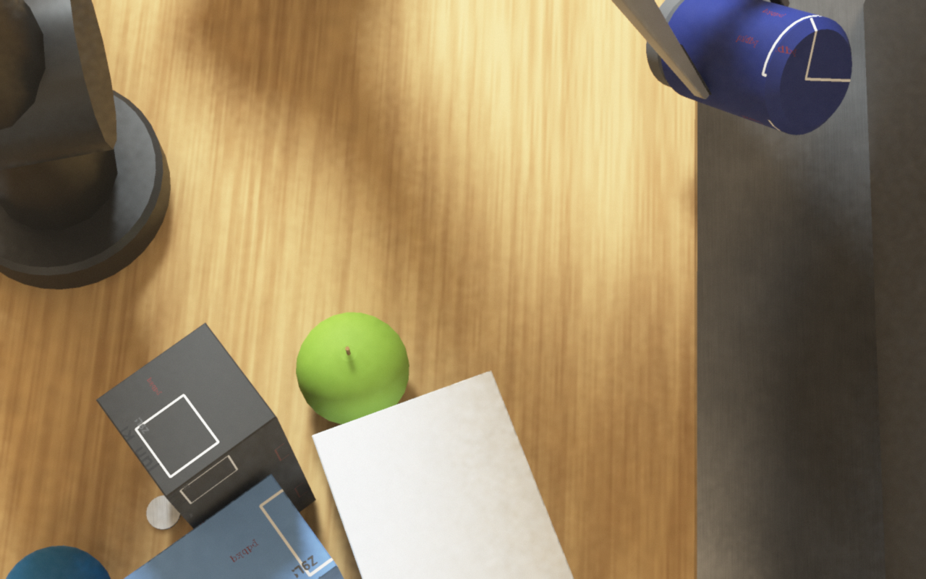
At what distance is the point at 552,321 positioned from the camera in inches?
40.81

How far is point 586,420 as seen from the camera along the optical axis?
1014 millimetres

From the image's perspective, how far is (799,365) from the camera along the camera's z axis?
6.161 feet

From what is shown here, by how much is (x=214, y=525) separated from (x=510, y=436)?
0.19m

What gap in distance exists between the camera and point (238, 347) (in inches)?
40.69

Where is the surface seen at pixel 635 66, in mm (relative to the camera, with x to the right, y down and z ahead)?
(119, -153, 1097)

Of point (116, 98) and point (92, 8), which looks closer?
point (92, 8)

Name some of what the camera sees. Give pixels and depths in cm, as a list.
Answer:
- box (202,428): 80.8 cm
- coin (162,514): 99.6 cm

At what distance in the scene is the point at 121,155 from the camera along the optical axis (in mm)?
1041

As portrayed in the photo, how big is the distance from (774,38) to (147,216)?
410 mm

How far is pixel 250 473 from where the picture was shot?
859 mm

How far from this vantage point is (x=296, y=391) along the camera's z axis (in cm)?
102.3

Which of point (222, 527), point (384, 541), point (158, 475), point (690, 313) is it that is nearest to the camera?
point (158, 475)

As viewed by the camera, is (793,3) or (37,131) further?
(793,3)

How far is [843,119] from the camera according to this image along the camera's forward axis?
198.3 cm

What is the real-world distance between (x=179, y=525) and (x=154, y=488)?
0.096 feet

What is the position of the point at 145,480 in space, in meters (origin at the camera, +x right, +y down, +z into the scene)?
(-0.200, 0.120, 1.005)

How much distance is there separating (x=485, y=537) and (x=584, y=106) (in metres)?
0.32
